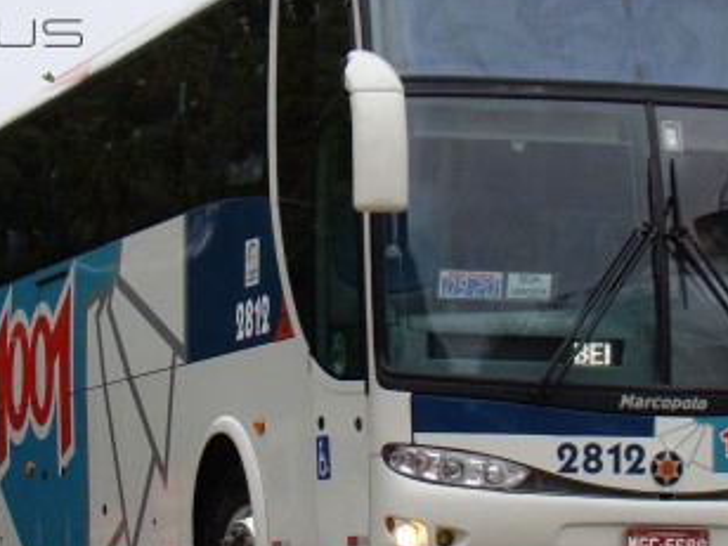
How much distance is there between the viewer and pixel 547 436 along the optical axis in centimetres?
1329

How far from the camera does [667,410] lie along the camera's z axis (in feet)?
44.3

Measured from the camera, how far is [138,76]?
17.2 metres

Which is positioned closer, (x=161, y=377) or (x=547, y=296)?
(x=547, y=296)

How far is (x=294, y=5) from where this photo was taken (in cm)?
1438

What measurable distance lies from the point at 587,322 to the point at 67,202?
19.0ft

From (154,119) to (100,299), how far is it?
54.6 inches

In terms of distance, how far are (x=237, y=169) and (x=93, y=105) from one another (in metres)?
3.36

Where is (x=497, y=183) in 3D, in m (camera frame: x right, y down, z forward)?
(0.62, -0.42, 13.49)

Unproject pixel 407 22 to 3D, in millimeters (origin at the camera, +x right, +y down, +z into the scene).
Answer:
(207, -1187, 13757)

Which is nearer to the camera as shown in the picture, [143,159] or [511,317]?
[511,317]

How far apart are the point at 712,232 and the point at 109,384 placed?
4.84 m

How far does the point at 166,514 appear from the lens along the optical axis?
628 inches

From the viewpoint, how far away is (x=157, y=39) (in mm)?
16860

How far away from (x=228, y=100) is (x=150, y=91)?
169 cm

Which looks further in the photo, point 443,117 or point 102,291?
point 102,291

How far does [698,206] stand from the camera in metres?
13.8

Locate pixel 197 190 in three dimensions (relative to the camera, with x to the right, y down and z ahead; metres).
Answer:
(-0.90, -0.44, 15.62)

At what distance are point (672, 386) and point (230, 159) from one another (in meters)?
2.86

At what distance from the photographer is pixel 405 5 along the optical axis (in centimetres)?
1381

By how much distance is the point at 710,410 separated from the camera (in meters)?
13.6
